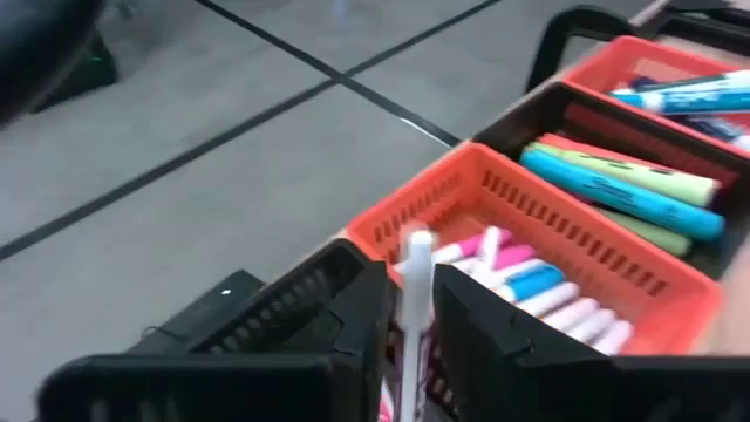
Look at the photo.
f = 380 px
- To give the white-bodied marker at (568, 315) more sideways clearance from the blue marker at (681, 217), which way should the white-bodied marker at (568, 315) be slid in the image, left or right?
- Left.
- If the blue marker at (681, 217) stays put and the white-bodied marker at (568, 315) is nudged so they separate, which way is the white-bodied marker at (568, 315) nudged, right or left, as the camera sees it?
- Left.
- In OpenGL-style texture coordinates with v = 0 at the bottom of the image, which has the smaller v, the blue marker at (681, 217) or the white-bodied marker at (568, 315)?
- The white-bodied marker.
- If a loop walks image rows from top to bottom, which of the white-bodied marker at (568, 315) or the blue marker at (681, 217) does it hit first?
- The blue marker.
